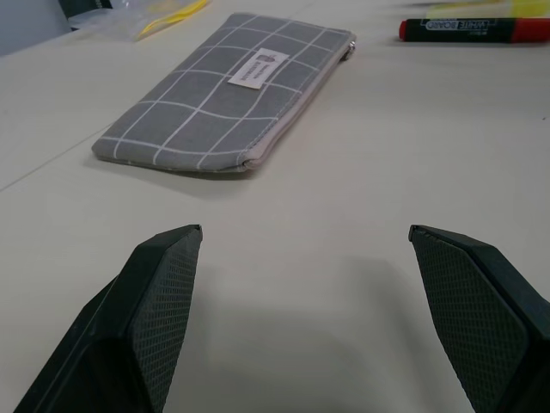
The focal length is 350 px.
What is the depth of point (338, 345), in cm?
10.9
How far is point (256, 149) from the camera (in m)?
0.188
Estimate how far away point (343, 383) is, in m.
0.100
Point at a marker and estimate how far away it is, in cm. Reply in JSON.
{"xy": [468, 30], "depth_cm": 29.8}
